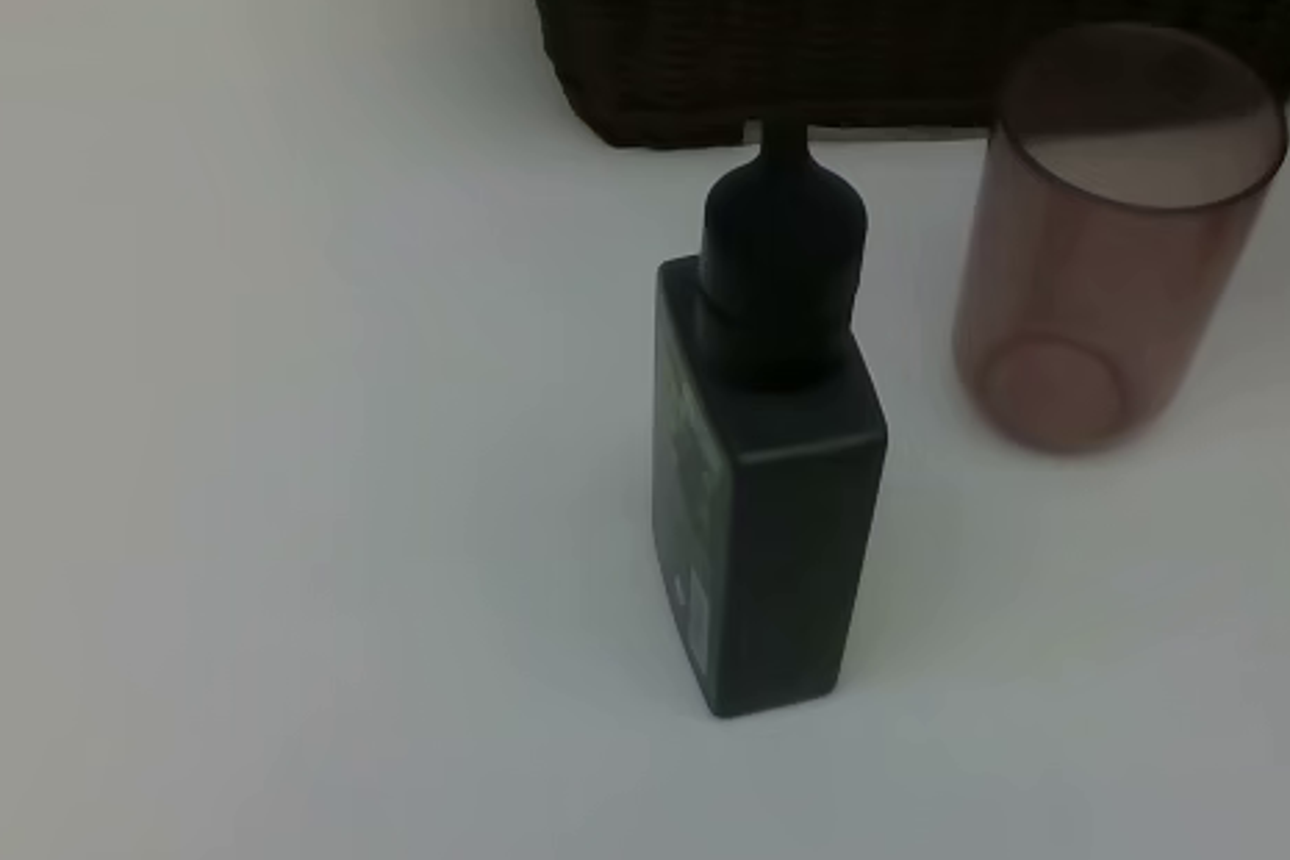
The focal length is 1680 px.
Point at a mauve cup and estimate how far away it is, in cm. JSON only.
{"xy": [1136, 153], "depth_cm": 41.4}
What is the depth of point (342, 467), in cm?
45.1
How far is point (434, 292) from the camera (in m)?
0.49
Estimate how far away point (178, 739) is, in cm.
40.1
